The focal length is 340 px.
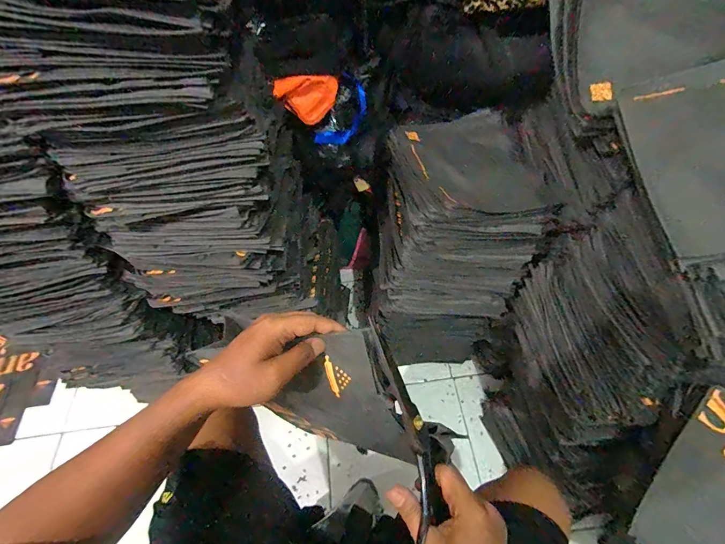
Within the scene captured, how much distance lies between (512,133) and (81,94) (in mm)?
787

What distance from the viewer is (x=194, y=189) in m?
0.523

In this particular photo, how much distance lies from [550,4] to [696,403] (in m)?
0.744

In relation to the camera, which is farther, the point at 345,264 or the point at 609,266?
the point at 345,264

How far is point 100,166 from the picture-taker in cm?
47.4

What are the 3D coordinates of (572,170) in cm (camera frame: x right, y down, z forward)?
(43.7, -21.0, 70.7)

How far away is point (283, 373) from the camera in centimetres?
30.8

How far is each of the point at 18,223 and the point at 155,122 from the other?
0.932ft

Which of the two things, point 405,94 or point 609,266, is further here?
point 405,94

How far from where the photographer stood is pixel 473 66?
2.502 ft

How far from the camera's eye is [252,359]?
300 millimetres

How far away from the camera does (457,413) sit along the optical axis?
3.350 feet

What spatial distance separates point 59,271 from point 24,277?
56 mm

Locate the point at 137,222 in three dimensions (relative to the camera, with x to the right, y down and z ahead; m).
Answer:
(-0.366, -0.081, 0.554)

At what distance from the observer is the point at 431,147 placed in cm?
89.3

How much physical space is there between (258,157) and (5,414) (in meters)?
1.376

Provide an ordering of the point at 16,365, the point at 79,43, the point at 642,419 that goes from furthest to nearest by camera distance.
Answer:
1. the point at 16,365
2. the point at 642,419
3. the point at 79,43

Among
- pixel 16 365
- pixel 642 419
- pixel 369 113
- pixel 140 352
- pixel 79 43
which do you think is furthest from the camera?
pixel 16 365

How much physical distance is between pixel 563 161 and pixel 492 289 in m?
0.310

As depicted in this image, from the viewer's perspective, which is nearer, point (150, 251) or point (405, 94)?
point (150, 251)

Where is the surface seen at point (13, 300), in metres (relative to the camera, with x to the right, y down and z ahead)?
(-0.648, 0.053, 0.633)

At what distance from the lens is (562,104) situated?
0.694m

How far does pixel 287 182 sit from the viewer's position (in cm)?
72.7
